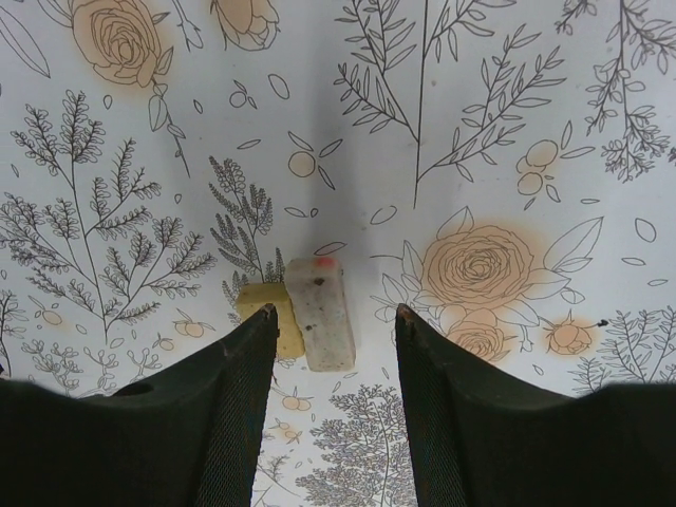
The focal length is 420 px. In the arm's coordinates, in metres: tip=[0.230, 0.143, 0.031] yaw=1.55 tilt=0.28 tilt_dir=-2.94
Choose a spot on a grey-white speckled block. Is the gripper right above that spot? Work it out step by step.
Grey-white speckled block: at (322, 312)
Going straight down, the gripper lands at: (336, 296)
Offset right in the picture ~ -0.006 m
Offset up in the picture ~ -0.008 m
Picture right, in the arm's axes = (cos(yaw), sin(yaw)) = (cos(1.55), sin(1.55)) = (0.021, 1.000)
Picture up, in the arm's axes = (-sin(yaw), cos(yaw)) = (-1.000, 0.021)
Move = offset right * picture right + offset up * picture up = -0.006 * (0.021, 1.000) + (-0.008) * (-1.000, 0.021) = (0.008, -0.006) m
Goal = tip + move = (0.230, 0.143) + (0.008, -0.006) = (0.238, 0.137) m
Distance to move = sqrt(0.008**2 + (-0.006)**2) = 0.010 m
Lined up (within 0.02 m)? 0.010 < 0.02, so yes
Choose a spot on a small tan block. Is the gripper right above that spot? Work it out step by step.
Small tan block: at (289, 334)
Going straight down, the gripper lands at: (336, 296)
Offset right in the picture ~ -0.020 m
Offset up in the picture ~ -0.021 m
Picture right, in the arm's axes = (cos(yaw), sin(yaw)) = (cos(1.55), sin(1.55)) = (0.021, 1.000)
Picture up, in the arm's axes = (-sin(yaw), cos(yaw)) = (-1.000, 0.021)
Move = offset right * picture right + offset up * picture up = -0.020 * (0.021, 1.000) + (-0.021) * (-1.000, 0.021) = (0.021, -0.020) m
Goal = tip + move = (0.230, 0.143) + (0.021, -0.020) = (0.251, 0.123) m
Distance to move = sqrt(0.021**2 + (-0.020)**2) = 0.029 m
Lined up (within 0.02 m)? 0.029 >= 0.02, so no
